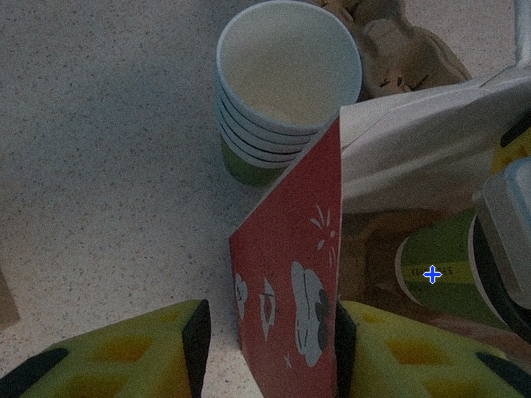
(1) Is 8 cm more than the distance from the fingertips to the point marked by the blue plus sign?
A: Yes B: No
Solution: B
